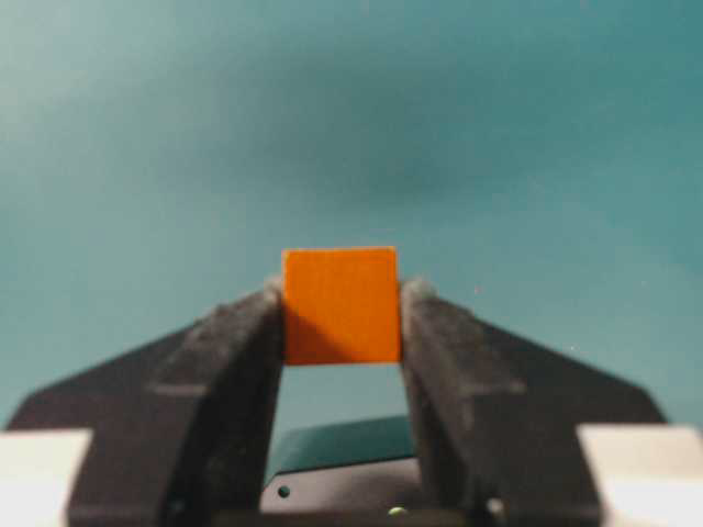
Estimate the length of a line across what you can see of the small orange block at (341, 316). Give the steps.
True size ~ 2.3 cm
Edges: (340, 250), (342, 364)
Apparent size = sqrt((342 - 340)**2 + (364 - 250)**2) = 114 px
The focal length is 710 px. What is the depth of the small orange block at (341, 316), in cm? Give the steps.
Distance = focal length * true size / apparent size = 710 * 2.3 / 114 = 14.3 cm
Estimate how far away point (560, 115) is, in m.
0.320
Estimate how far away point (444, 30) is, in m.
0.326
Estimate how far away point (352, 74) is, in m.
0.328
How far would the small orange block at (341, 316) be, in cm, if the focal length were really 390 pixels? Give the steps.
Distance = focal length * true size / apparent size = 390 * 2.3 / 114 = 7.9 cm
